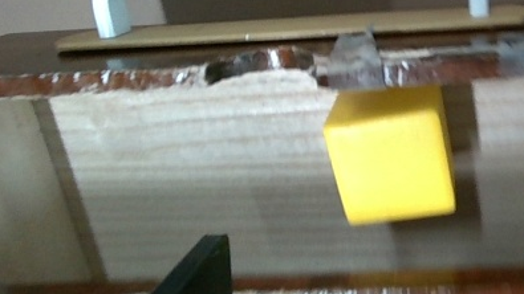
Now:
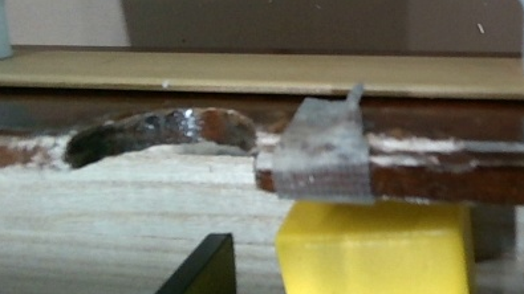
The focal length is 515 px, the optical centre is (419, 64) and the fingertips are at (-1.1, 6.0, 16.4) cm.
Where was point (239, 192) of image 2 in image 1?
[284, 119]
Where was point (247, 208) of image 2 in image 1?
[290, 130]
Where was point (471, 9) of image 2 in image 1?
out of view
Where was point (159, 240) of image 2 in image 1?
[228, 159]
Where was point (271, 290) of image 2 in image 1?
[310, 189]
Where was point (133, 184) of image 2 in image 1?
[207, 120]
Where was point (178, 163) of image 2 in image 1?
[240, 101]
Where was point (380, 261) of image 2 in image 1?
[389, 133]
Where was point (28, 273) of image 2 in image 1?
[133, 193]
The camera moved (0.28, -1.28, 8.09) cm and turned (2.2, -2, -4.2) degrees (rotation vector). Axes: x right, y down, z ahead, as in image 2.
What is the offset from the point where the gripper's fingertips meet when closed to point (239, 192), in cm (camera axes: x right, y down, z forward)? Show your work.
Match in image 1: (284, 119)
Lens distortion: small
With the camera's turn undone = (284, 119) rotated by (-2.2, 2, 4.2) degrees = (298, 129)
Disparity in y = 129 - 192 = -63 px
Pixels from centre = 129 - 64 = 65 px
Depth = (focal length * move down - pixels from centre * move ahead) / disparity = (515 * (-1.28) - 65 * 8.09) / (-63) = (-659.2 - 525.85) / (-63) = -1185.05 / (-63) = 18.8 cm
Right of the camera = (x - centre x) * depth / focal length = (239 - 419) * 18.8 / 515 = -6.6 cm
Down from the camera = (y - centre y) * depth / focal length = (192 - 64) * 18.8 / 515 = 4.7 cm
Offset = (right, down, depth) - fingertips = (-6.6, 4.7, 18.8) - (-1.1, 6.0, 16.4) = (-5.5, -1.3, 2.4) cm
Between the fingers? no
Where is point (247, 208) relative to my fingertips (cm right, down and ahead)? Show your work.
Match in image 1: (290, 130)
Lens distortion: small
With the camera's turn undone = (290, 130) rotated by (-2.2, 2, 4.2) degrees = (303, 141)
Disparity in y = 141 - 208 = -67 px
Pixels from centre = 141 - 64 = 77 px
Depth = (focal length * move down - pixels from centre * move ahead) / disparity = (515 * (-1.28) - 77 * 8.09) / (-67) = (-659.2 - 622.93) / (-67) = -1282.13 / (-67) = 19.1 cm
Right of the camera = (x - centre x) * depth / focal length = (247 - 419) * 19.1 / 515 = -6.4 cm
Down from the camera = (y - centre y) * depth / focal length = (208 - 64) * 19.1 / 515 = 5.3 cm
Offset = (right, down, depth) - fingertips = (-6.4, 5.3, 19.1) - (-1.1, 6.0, 16.4) = (-5.3, -0.7, 2.7) cm
Between the fingers? no
